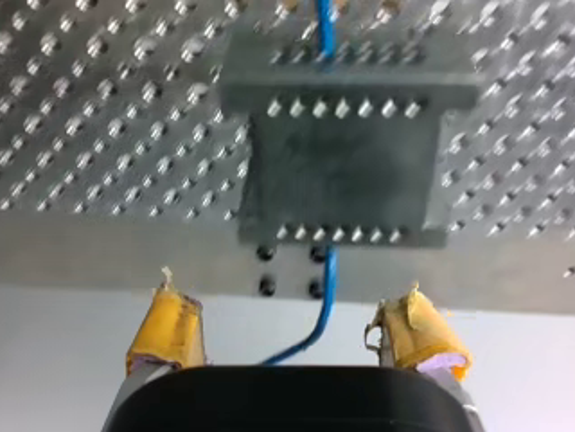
(1) Of the two, the dark block at column 342, row 162 and the table at column 36, row 135, which is closest to the camera?
Solution: the dark block
(2) Of the two, pixel column 69, row 224 and pixel column 509, row 45, which is closest to the camera?
Solution: pixel column 509, row 45
(3) Of the two, pixel column 371, row 67 and pixel column 42, row 191, which is closest to the camera?
Solution: pixel column 371, row 67
(4) Of the two, pixel column 175, row 391 and pixel column 121, row 180, which is closest to the camera?
Solution: pixel column 175, row 391
